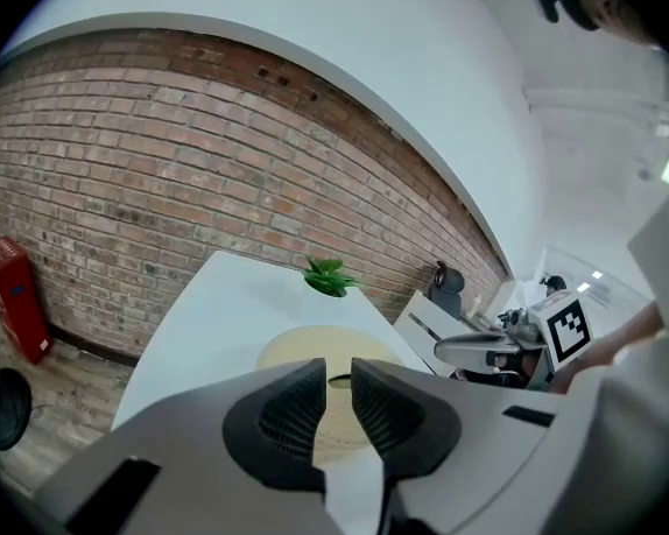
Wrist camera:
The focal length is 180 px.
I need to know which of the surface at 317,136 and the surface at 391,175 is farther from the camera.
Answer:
the surface at 391,175
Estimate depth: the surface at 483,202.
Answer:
approximately 835 mm
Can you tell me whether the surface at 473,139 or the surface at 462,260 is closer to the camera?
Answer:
the surface at 473,139
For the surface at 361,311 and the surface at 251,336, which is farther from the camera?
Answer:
the surface at 361,311
